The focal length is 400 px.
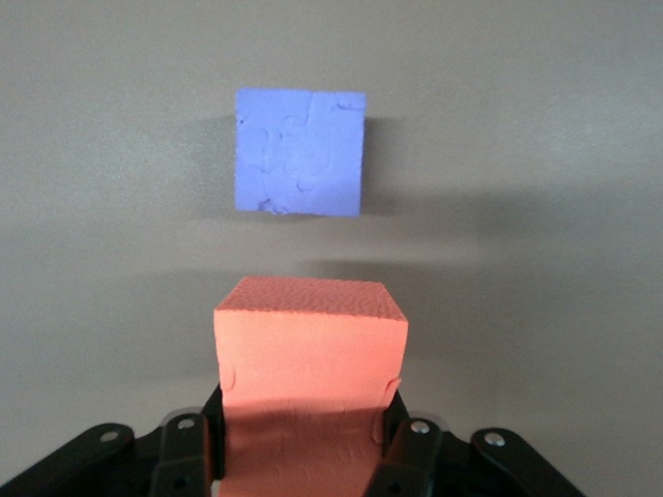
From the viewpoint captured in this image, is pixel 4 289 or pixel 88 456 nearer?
pixel 88 456

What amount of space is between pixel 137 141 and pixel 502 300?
25.6cm

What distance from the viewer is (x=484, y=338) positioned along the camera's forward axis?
0.27 m

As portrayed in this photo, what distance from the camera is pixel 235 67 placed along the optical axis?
0.24 m

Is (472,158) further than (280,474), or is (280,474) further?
(472,158)

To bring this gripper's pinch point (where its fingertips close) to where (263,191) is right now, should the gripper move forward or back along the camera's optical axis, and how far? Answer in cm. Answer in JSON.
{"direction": "forward", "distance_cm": 3.2}

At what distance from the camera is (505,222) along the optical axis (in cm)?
25.6

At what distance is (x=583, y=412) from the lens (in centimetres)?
27.8

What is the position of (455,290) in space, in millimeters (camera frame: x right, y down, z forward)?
(79, 25, 264)

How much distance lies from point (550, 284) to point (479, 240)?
0.06m

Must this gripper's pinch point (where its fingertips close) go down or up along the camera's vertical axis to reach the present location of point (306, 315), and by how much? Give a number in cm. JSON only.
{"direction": "up", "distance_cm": 4.4}

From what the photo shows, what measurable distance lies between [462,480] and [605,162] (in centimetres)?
23.2

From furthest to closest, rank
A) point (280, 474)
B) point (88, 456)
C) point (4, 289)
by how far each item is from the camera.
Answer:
1. point (4, 289)
2. point (280, 474)
3. point (88, 456)

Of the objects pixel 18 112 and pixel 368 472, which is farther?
pixel 18 112

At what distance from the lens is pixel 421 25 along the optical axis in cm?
23.7

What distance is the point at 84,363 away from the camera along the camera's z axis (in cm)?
27.4

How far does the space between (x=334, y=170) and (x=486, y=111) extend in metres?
0.12

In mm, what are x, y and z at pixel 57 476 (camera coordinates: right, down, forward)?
(-65, 52, 93)

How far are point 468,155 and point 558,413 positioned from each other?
190 millimetres

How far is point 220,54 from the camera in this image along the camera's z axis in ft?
0.79

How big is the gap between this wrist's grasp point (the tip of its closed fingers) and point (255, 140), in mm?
122

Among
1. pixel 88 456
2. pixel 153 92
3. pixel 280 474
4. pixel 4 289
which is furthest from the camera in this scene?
pixel 4 289

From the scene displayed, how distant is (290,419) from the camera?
0.12 m

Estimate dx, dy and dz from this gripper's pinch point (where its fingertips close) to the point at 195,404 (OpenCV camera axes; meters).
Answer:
(-0.087, 0.043, 0.114)

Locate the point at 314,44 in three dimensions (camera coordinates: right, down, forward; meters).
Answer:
(-0.012, -0.125, 0.239)

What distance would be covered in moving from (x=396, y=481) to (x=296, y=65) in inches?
8.97

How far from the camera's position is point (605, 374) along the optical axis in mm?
273
